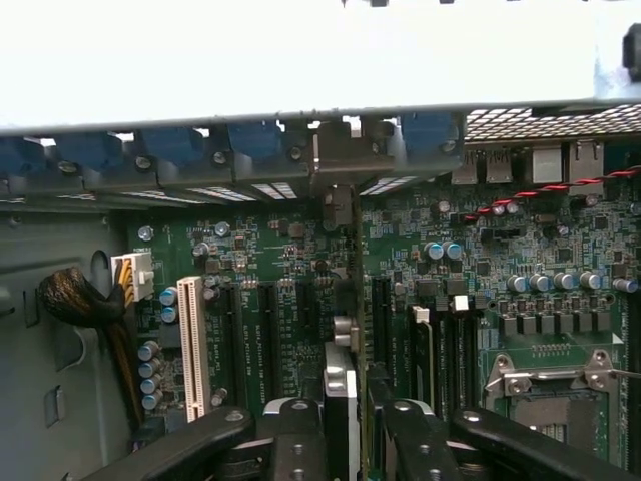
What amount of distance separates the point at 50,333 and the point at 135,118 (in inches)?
5.38

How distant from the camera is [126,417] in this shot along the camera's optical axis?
0.702 feet

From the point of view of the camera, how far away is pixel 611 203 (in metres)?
0.22

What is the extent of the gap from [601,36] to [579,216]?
0.596ft

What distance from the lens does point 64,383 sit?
0.17 metres

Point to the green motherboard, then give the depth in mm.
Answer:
[271, 261], 215 mm

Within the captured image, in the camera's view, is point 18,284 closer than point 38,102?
No

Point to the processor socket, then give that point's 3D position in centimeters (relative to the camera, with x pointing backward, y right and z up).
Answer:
(550,400), at (-21.9, 13.0, -8.7)

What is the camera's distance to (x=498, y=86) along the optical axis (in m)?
0.06

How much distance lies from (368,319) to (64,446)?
0.493 ft

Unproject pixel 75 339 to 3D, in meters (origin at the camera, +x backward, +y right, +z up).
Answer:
(-0.171, -0.107, -0.041)

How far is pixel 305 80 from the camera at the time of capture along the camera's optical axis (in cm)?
6.3

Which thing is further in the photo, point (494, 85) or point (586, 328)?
point (586, 328)

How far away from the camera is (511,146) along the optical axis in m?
0.19

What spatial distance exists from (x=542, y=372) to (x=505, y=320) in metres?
0.04

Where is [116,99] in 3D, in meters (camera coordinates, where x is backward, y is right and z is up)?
(-0.063, -0.033, 0.024)

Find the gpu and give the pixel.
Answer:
[342,301]

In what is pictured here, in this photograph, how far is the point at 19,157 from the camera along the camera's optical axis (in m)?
0.09

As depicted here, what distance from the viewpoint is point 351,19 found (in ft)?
0.20

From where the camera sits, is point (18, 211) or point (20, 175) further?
point (18, 211)
